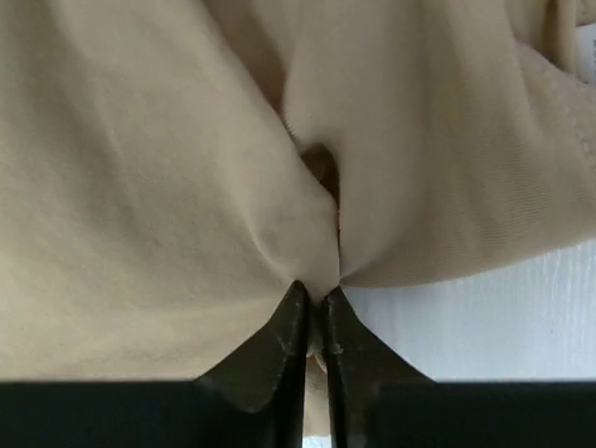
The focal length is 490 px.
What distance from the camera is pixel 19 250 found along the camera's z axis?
135 mm

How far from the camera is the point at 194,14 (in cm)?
11.6

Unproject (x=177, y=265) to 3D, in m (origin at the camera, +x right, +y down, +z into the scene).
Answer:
(-0.033, 0.011, 0.137)

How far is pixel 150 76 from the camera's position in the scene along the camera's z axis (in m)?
0.124

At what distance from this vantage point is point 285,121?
12.2 cm

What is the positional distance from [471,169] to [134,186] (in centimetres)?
8.8

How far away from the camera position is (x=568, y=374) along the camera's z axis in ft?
0.499

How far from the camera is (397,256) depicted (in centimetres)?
13.3

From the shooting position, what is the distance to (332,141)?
0.121 meters

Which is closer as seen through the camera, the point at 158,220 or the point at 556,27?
the point at 556,27

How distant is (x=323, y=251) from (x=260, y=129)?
36 millimetres

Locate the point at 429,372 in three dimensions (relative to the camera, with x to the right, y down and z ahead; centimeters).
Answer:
(4.3, 4.8, 15.8)

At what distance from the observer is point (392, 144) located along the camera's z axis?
0.404ft

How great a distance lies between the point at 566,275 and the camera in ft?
0.458

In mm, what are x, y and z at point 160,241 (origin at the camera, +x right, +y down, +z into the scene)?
(-37, 5, 136)

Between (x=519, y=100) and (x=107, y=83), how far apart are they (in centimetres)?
10.1

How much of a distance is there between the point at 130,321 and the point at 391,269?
3.02 inches

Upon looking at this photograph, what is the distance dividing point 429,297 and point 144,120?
0.311ft

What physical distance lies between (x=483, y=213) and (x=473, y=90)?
1.21 inches

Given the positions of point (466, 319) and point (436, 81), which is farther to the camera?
point (466, 319)
